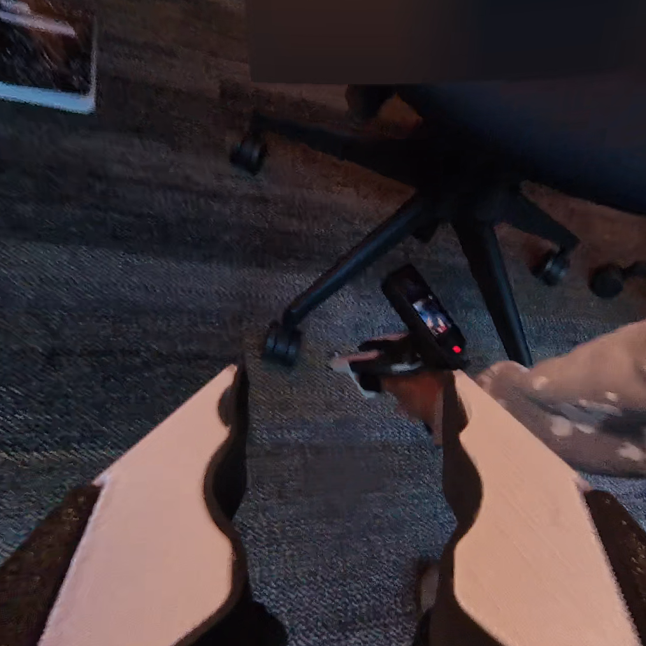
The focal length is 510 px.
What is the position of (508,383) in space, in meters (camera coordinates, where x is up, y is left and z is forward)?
(-0.058, -0.171, 0.458)

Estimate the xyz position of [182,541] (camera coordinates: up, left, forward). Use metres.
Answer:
(-0.034, 0.022, 0.075)

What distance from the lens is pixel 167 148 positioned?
3.172ft

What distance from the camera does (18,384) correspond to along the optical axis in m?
0.66

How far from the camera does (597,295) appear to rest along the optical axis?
111.4 centimetres

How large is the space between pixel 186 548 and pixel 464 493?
0.06 metres

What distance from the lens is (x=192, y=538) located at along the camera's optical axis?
0.08 meters

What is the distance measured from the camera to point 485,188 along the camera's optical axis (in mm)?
734

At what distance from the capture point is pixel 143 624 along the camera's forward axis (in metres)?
0.06

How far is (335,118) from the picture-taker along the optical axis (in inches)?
45.86

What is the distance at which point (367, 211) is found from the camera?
1037 millimetres

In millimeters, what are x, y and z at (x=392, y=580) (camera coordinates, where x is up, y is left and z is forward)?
(-352, -95, 638)

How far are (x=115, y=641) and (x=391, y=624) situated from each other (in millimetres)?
660

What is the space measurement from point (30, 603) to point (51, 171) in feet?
2.99

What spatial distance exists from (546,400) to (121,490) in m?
0.39

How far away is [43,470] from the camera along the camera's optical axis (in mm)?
606

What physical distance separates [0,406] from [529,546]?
27.81 inches
